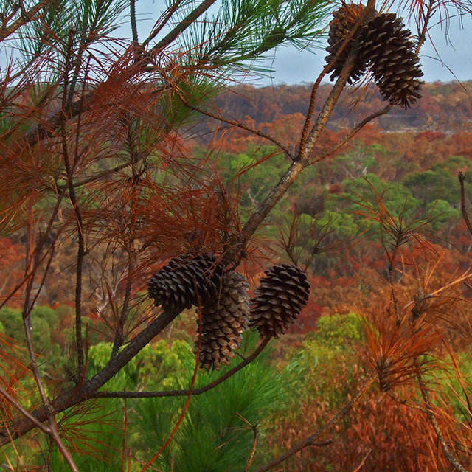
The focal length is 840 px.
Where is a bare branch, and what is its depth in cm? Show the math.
Location: (238, 125)
Opposite edges: (179, 96), (293, 155)
Apparent span = √((293 - 179)² + (155 - 96)²) = 128 px
Physical span ≈ 16.4 cm
Distance = focal length × physical span / apparent span = 840 × 16.4 / 128 = 107.6 cm
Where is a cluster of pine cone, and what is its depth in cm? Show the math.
Location: (229, 302)
Opposite edges: (150, 293), (300, 309)
Apparent span = √((300 - 150)² + (309 - 293)²) = 151 px
Physical span ≈ 18.4 cm
Distance = focal length × physical span / apparent span = 840 × 18.4 / 151 = 102.4 cm
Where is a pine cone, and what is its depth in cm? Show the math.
Location: (224, 321)
Opposite edges: (209, 369), (239, 273)
Apparent span = √((239 - 209)² + (369 - 273)²) = 101 px
Physical span ≈ 12.5 cm
Distance = focal length × physical span / apparent span = 840 × 12.5 / 101 = 104.0 cm
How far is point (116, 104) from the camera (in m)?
1.059
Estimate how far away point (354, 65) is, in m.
1.103
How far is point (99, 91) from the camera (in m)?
1.045
